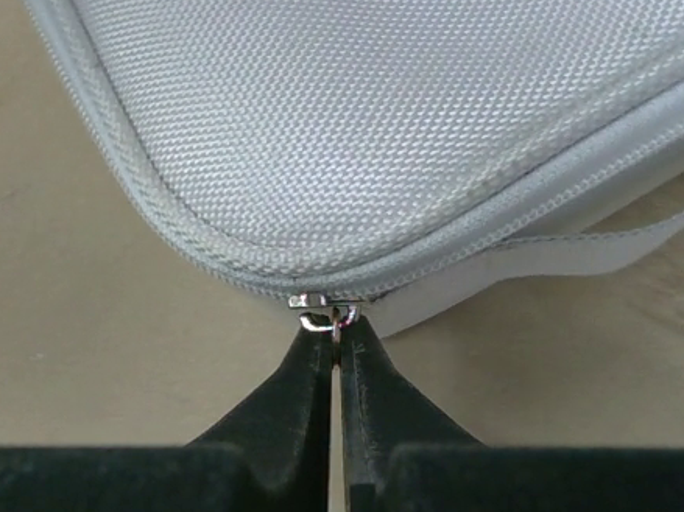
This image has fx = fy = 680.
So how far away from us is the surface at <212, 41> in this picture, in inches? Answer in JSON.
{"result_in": 5.2}
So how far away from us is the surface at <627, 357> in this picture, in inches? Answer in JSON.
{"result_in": 7.6}
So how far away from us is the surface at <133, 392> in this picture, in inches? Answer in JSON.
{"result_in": 8.5}
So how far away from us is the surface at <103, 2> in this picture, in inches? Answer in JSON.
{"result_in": 5.6}
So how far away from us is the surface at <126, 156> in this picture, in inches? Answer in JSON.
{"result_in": 5.1}
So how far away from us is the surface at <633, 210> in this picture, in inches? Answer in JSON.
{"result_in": 7.9}
